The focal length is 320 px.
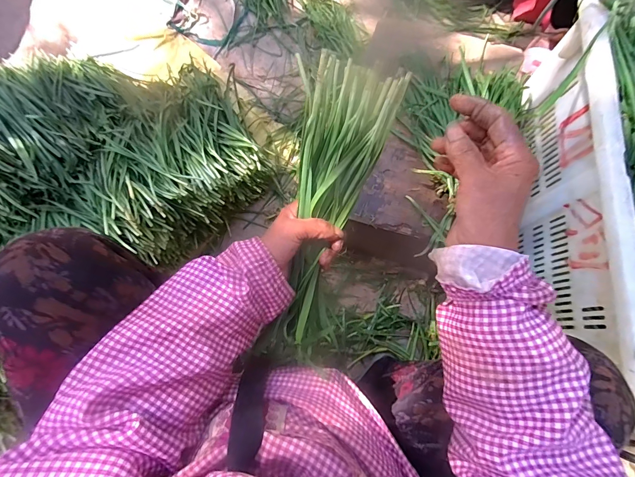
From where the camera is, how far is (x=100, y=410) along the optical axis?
25.3cm

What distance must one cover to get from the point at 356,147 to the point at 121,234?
1.429 feet

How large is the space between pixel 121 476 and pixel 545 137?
0.703 metres

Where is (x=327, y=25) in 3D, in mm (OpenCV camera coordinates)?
(28, -587, 885)

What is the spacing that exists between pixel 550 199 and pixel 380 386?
426 millimetres

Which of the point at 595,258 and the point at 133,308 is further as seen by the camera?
the point at 595,258

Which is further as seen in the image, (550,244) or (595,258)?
(550,244)

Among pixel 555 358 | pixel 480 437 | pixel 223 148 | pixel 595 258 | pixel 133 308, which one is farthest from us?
pixel 223 148

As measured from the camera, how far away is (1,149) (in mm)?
605

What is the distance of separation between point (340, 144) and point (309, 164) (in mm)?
36

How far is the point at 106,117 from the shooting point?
700 millimetres

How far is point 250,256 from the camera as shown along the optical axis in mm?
319

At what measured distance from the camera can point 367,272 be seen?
28.64 inches

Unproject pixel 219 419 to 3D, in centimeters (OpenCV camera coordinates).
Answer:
(-9.5, 17.5, 31.1)

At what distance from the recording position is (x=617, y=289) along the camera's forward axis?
14.60 inches

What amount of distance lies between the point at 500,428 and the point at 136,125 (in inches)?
30.71

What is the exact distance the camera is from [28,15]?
3.065 ft

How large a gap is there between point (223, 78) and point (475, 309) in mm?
840

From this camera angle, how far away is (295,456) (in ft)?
0.848

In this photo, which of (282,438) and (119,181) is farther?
(119,181)

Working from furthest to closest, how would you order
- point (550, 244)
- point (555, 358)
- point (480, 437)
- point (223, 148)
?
point (223, 148) → point (550, 244) → point (480, 437) → point (555, 358)

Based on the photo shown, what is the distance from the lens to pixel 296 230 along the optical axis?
32.9 centimetres

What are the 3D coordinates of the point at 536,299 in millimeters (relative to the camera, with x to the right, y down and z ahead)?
(159, 44, 233)
